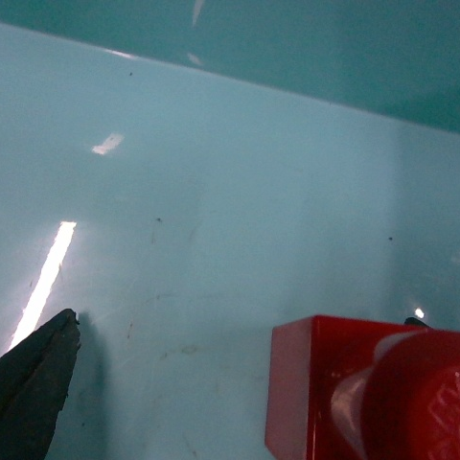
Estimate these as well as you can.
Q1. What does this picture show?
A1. It shows a close-up of a shiny red object with a boxy side and a rounded part on a glossy, pale blue-green surface, with a dark gripper tip at the lower left.

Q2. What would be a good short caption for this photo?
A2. Red object on a glossy pale surface

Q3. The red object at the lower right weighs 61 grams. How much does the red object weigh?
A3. 61 grams

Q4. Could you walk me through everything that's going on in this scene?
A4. A glossy, pale blue-green surface with small specks and smudges fills most of the view, with bright reflections of light on it. A shiny red object with a flat side and a rounded part sits at the lower right. A dark shape, probably part of the gripper, pokes in at the lower left.

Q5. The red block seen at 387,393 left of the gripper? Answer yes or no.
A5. no

